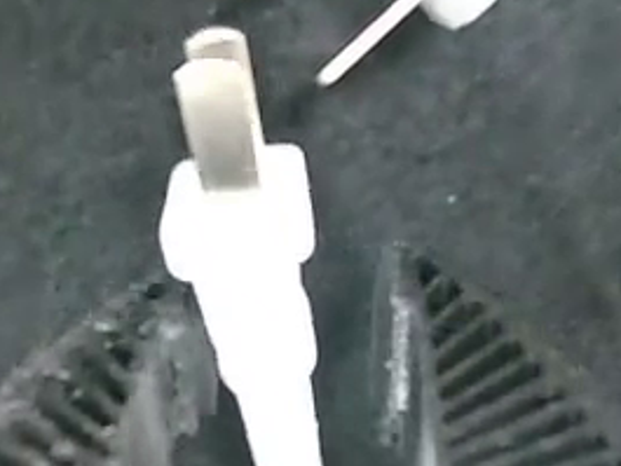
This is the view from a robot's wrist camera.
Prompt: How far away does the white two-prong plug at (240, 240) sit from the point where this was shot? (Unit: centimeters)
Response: 10.5 centimeters

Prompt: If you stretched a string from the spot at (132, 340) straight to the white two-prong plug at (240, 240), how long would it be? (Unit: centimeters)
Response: 1.6 centimeters

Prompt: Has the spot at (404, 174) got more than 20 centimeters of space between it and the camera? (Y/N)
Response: N

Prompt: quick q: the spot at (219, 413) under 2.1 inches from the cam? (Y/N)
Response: N

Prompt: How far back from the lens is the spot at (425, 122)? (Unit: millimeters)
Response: 123 millimeters

